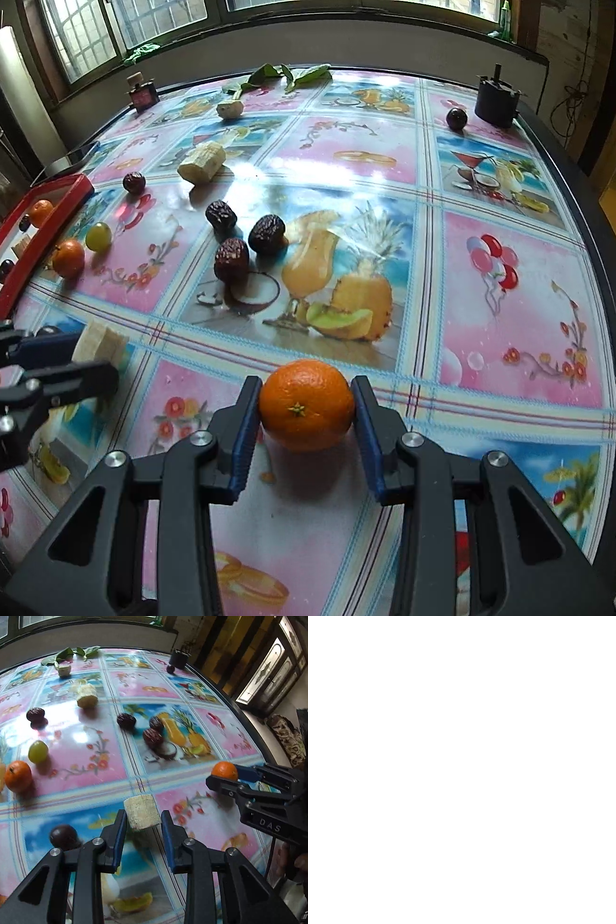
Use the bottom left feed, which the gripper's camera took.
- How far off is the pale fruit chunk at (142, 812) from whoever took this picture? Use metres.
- 0.105 meters.
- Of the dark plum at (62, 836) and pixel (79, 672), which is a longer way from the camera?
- Pixel (79, 672).
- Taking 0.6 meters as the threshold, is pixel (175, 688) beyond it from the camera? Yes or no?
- No.
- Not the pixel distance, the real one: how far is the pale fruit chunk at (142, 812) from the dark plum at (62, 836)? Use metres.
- 0.066 meters.
